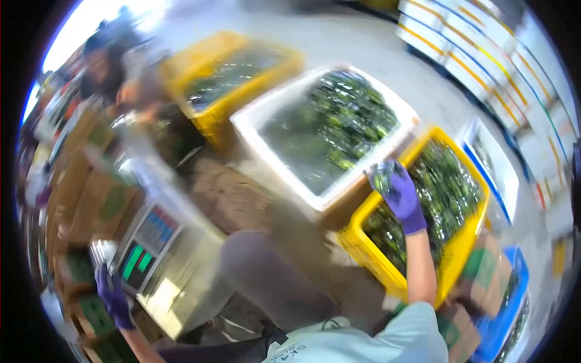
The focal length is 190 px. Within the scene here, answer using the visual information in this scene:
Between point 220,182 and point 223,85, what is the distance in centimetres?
49.9

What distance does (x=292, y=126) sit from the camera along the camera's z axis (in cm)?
69.8

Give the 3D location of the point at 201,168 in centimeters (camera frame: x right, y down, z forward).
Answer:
(-35.0, -5.8, 57.7)

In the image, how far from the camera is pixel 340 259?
70.1cm

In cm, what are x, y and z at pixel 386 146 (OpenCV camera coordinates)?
(27.5, -12.8, 56.0)

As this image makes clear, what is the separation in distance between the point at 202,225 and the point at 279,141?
1.419 ft

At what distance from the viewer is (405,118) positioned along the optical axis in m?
0.620

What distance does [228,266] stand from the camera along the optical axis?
1.033 feet

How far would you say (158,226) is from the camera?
1.190 ft

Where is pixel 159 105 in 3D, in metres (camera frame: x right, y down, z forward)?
(-0.660, -0.372, 0.611)

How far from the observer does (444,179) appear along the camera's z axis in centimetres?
61.0

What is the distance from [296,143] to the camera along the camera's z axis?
2.339 ft

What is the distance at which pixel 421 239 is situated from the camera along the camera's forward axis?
1.119 ft

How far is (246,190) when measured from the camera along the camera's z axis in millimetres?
551
